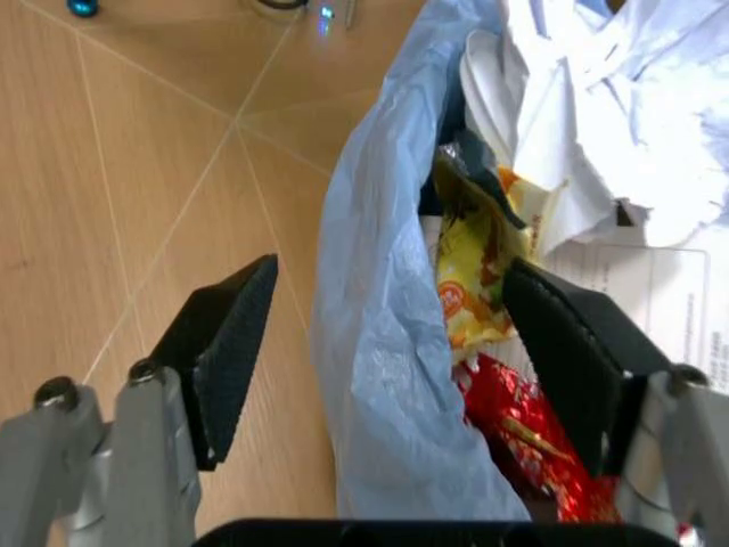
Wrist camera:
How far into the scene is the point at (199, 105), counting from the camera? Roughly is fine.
~44 cm
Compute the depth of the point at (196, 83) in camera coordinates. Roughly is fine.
~45 cm
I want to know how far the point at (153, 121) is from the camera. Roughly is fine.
~42 cm
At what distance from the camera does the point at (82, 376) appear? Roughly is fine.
~31 cm
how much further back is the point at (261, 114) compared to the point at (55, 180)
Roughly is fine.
~10 cm
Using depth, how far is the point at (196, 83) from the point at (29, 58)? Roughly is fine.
~17 cm
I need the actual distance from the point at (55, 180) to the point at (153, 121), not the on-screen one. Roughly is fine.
~10 cm
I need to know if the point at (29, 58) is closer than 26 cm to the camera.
no
